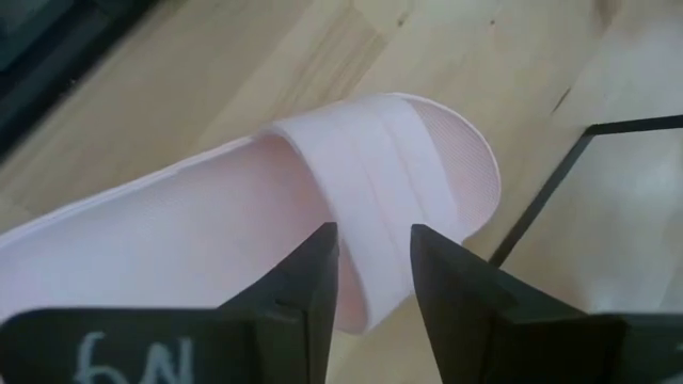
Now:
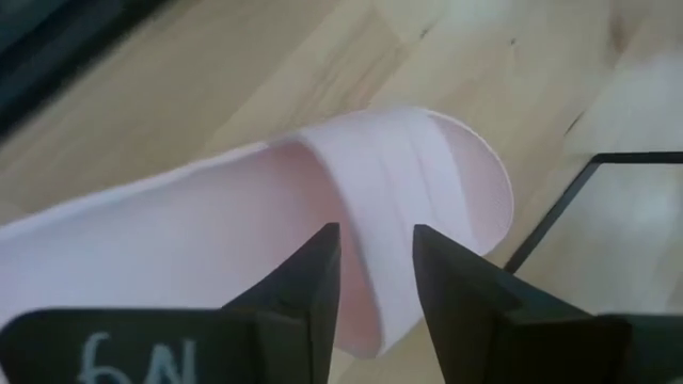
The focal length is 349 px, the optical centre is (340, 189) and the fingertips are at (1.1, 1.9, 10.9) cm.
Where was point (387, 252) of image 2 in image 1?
[370, 240]
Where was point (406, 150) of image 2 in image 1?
[380, 135]
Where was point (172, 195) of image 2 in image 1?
[166, 192]
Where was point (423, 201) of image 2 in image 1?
[403, 189]
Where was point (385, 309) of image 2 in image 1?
[370, 291]
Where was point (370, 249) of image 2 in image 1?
[352, 236]
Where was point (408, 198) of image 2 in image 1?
[386, 186]
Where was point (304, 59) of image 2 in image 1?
[284, 56]
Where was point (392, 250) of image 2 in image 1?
[374, 238]
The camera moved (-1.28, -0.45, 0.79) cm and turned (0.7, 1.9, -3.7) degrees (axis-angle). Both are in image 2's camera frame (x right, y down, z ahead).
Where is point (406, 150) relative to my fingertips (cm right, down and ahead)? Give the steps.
Same point in image 1: (380, 135)
Lens distortion: small
Corrected for the turn = (380, 135) rotated by (-0.7, -1.9, 3.7) degrees = (372, 142)
Disparity in x = 372 - 406 = -34 px
Pixels from centre = 372 - 340 = 32 px
Depth = (focal length * move right - pixels from centre * move ahead) / disparity = (349 * (-1.28) - 32 * 0.79) / (-34) = (-446.72 - 25.28) / (-34) = -472 / (-34) = 13.9 cm
Right of the camera = (x - centre x) * depth / focal length = (406 - 340) * 13.9 / 349 = 2.6 cm
Down from the camera = (y - centre y) * depth / focal length = (150 - 189) * 13.9 / 349 = -1.6 cm
Offset = (right, down, depth) - fingertips = (2.6, -1.6, 13.9) - (1.1, 1.9, 10.9) = (1.5, -3.5, 3.0) cm
Is that point where the fingertips would close? no
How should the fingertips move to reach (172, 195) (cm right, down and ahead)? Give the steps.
Same point in image 1: (166, 192)
Lens distortion: small
Corrected for the turn = (166, 192) rotated by (-0.7, -1.9, 3.7) degrees = (151, 185)
Disparity in x = 151 - 172 = -21 px
Pixels from centre = 151 - 340 = -189 px
Depth = (focal length * move right - pixels from centre * move ahead) / disparity = (349 * (-1.28) - (-189) * 0.79) / (-21) = (-446.72 - (-149.31)) / (-21) = -297.41 / (-21) = 14.2 cm
Right of the camera = (x - centre x) * depth / focal length = (172 - 340) * 14.2 / 349 = -6.8 cm
Down from the camera = (y - centre y) * depth / focal length = (195 - 189) * 14.2 / 349 = 0.2 cm
Offset = (right, down, depth) - fingertips = (-6.8, 0.2, 14.2) - (1.1, 1.9, 10.9) = (-7.9, -1.7, 3.3) cm
Is that point where the fingertips would close? no
